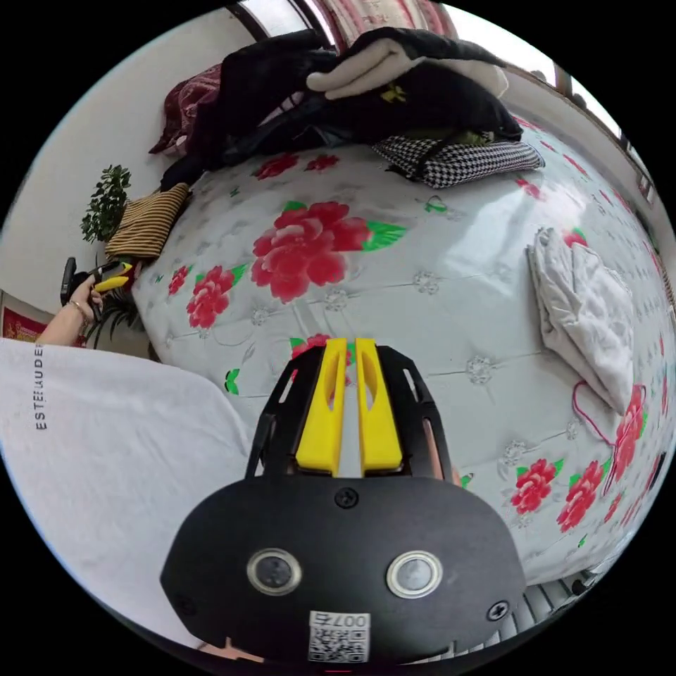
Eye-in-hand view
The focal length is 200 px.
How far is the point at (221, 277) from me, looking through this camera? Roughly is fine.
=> About 28 cm.
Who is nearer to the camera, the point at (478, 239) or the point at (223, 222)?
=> The point at (478, 239).
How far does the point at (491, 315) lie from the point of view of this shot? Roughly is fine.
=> About 18 cm.
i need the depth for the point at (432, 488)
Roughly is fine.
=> About 4 cm.
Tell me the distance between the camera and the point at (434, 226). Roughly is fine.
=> About 22 cm.
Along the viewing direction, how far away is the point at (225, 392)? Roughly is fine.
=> About 22 cm.
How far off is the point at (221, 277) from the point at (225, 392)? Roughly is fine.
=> About 18 cm.
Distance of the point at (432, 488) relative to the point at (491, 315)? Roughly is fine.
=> About 21 cm.
